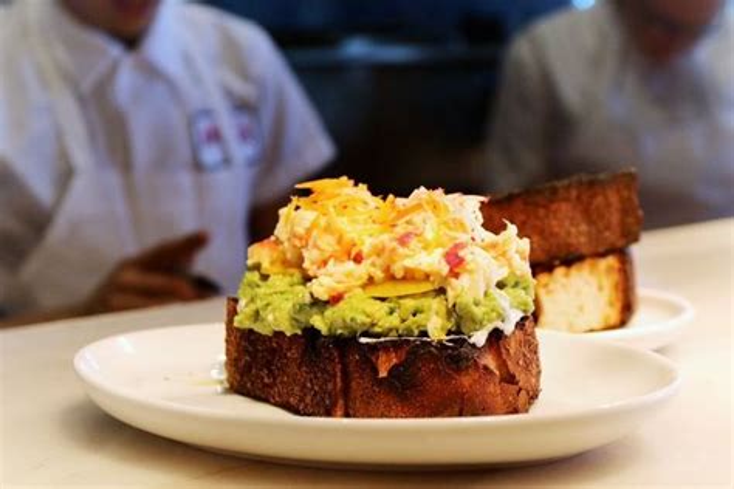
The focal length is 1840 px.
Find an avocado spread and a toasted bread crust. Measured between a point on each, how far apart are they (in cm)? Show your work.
Avocado spread: at (367, 310), depth ~ 69.3 cm
Toasted bread crust: at (384, 373), depth ~ 69.3 cm
Difference across the image ~ 2.5 cm
Depth difference = 69.3 - 69.3 = 0.0 cm
Straight-line distance = sqrt(difference across the image**2 + depth difference**2) = sqrt(2.5**2 + 0.0**2) = 2.5 cm
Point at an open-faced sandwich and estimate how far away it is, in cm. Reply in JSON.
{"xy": [384, 308], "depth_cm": 69.5}
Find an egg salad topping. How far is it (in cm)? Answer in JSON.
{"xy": [384, 266], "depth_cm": 70.1}
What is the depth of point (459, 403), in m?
0.69
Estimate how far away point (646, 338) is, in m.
0.86
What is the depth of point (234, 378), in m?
0.77
